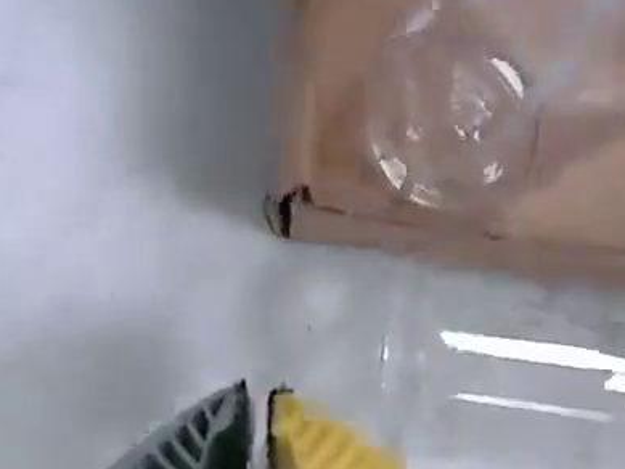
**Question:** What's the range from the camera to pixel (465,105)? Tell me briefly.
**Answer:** About 16.9 cm from the camera.

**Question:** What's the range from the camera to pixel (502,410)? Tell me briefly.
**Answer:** About 16.2 cm from the camera.

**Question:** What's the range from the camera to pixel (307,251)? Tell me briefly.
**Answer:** About 16.8 cm from the camera.

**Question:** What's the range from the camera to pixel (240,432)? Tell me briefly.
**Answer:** About 12.1 cm from the camera.

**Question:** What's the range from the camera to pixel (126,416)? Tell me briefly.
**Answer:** About 16.1 cm from the camera.

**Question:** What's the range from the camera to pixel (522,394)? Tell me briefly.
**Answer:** About 16.3 cm from the camera.

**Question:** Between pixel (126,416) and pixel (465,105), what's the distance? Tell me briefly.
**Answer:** Around 10.5 cm.

